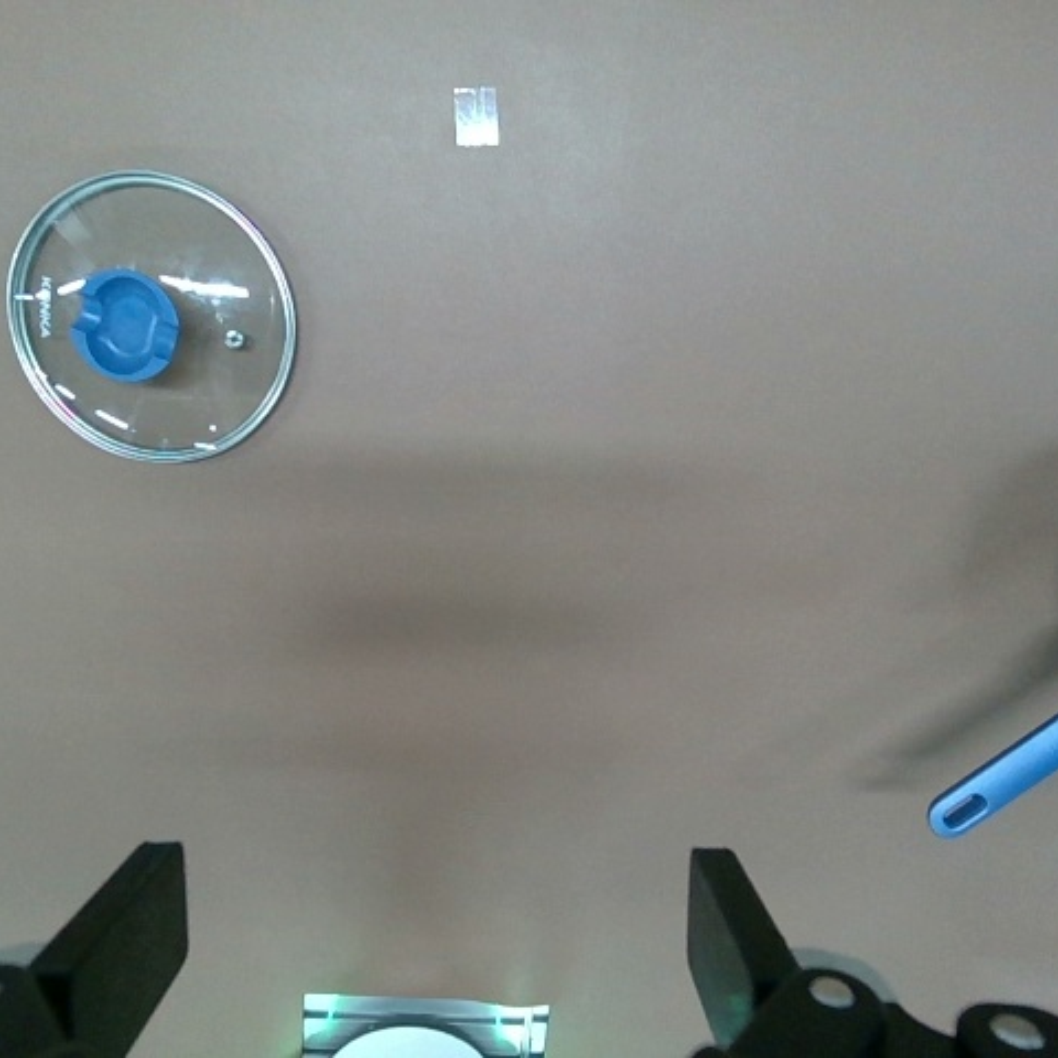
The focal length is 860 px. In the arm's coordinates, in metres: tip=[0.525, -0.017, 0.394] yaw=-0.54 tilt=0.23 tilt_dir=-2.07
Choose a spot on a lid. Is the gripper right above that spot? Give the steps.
Lid: at (153, 329)
Spot straight below the gripper: (471, 435)
Gap right in the image ~ -0.178 m
Gap up in the image ~ 0.074 m
Image right, in the arm's axes = (cos(yaw), sin(yaw)) = (cos(-0.54), sin(-0.54)) = (0.858, -0.514)
Image up, in the arm's axes = (-sin(yaw), cos(yaw)) = (0.514, 0.858)
Move = gap right * image right + gap up * image up = -0.178 * (0.858, -0.514) + 0.074 * (0.514, 0.858) = (-0.115, 0.155) m
New position = tip + move = (0.525, -0.017) + (-0.115, 0.155) = (0.410, 0.138) m
Length of the move = sqrt((-0.115)**2 + 0.155**2) = 0.193 m
Lined up (within 0.02 m)? 0.193 >= 0.02, so no
